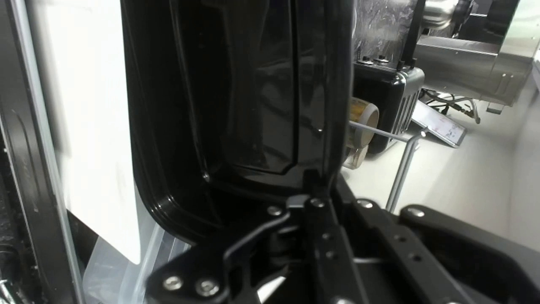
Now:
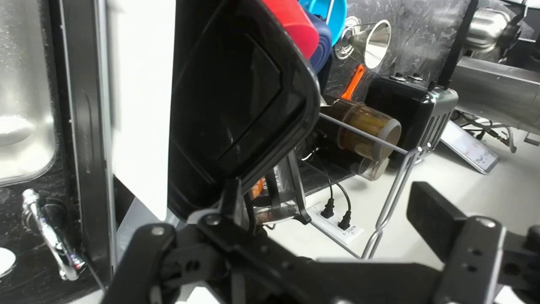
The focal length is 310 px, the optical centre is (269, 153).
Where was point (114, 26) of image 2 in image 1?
[39, 21]
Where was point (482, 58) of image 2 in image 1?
[438, 35]
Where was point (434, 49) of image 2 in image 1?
[394, 30]
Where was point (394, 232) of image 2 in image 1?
hidden
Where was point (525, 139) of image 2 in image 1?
[487, 109]
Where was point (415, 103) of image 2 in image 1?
[386, 85]
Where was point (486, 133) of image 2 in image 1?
[450, 108]
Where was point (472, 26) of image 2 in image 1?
[427, 4]
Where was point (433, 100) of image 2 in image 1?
[404, 81]
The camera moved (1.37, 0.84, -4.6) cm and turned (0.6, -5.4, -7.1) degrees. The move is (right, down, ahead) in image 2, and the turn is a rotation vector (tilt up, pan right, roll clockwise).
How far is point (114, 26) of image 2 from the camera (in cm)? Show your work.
Same point in image 1: (39, 21)
Lens distortion: small
Without the rotation = (39, 21) rotated by (-0.6, 5.4, 7.1) degrees = (99, 9)
Disparity in y = 9 − 26 = -17 px
Pixels from centre = 9 − 153 = -144 px
Depth = (focal length × move down − pixels from centre × move ahead) ÷ disparity = (310 × 0.84 − (-144) × (-4.6)) ÷ (-17) = (260.4 − 662.4) ÷ (-17) = -402 ÷ (-17) = 23.6 cm
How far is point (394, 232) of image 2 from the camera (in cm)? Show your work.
Same point in image 1: hidden, so can't triangulate
Estimated depth ≈ 75.4 cm
